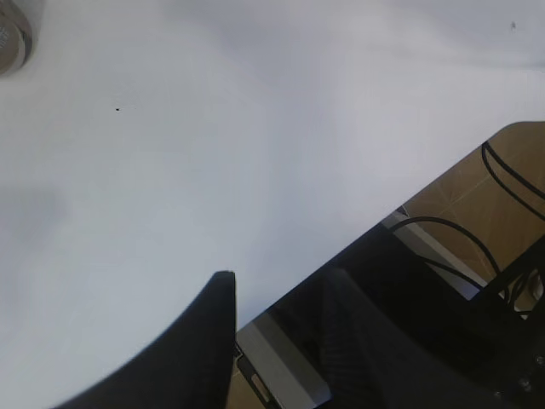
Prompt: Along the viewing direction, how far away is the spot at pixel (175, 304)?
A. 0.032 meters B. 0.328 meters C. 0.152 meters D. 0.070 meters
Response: B

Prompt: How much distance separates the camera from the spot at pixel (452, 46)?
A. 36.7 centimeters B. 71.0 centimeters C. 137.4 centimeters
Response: A

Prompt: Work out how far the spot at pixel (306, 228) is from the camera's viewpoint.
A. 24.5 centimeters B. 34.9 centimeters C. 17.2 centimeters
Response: B

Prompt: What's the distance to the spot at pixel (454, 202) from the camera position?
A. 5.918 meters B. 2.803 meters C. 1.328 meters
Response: C

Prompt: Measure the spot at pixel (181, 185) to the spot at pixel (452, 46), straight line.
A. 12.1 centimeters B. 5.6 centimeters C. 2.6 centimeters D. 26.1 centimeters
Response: D

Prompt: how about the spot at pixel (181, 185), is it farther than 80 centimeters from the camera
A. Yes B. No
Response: B

